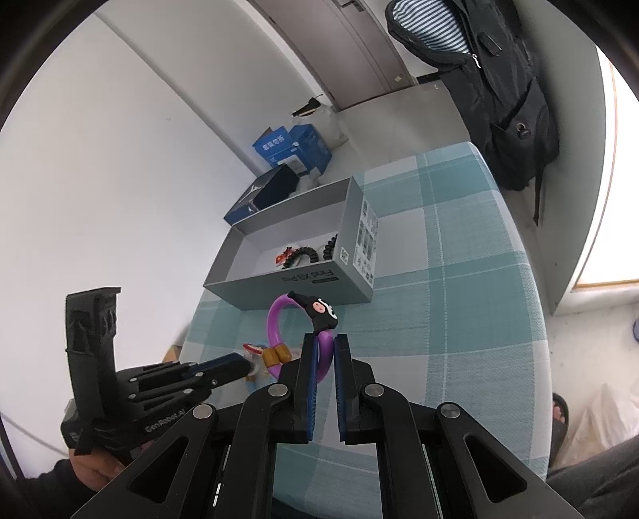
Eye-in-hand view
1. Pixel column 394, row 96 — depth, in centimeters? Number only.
164.8
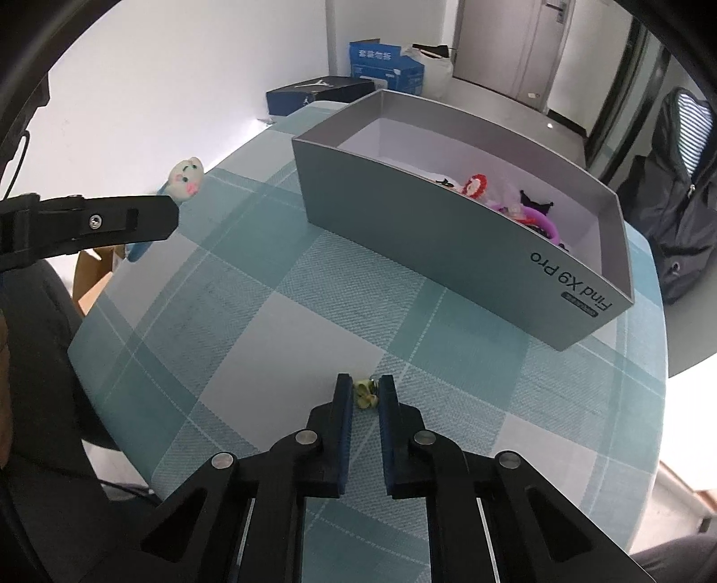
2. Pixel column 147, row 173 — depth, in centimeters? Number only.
57.7
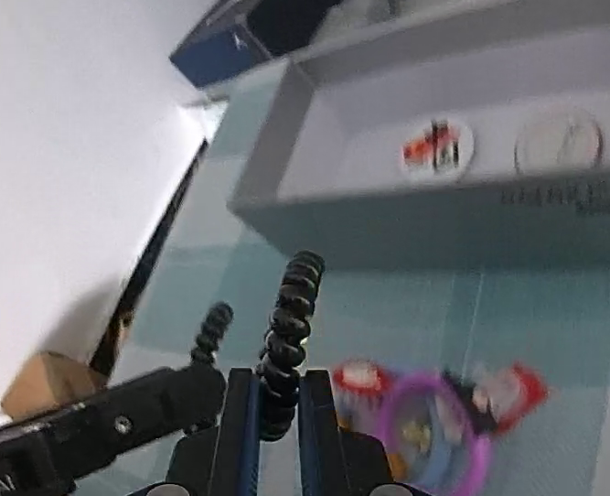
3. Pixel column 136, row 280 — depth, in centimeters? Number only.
110.4
